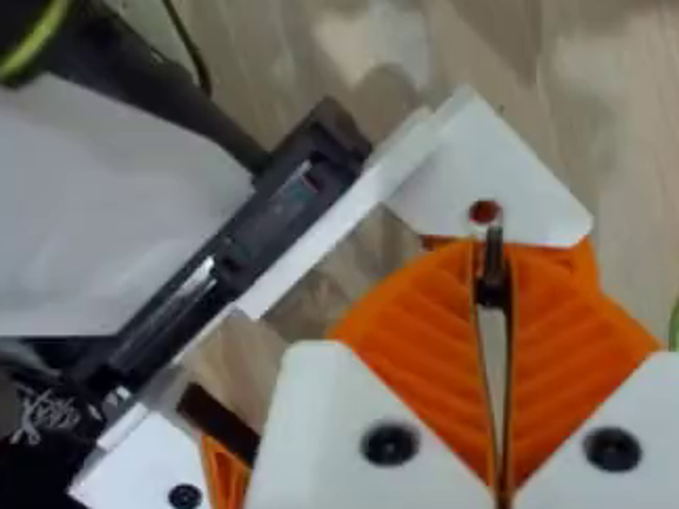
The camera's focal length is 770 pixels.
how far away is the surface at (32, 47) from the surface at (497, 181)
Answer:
Approximately 133 mm
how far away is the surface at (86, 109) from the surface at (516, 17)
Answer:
Approximately 257 mm
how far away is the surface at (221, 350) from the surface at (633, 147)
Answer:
Approximately 250 mm
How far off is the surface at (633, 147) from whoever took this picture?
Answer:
Approximately 374 mm
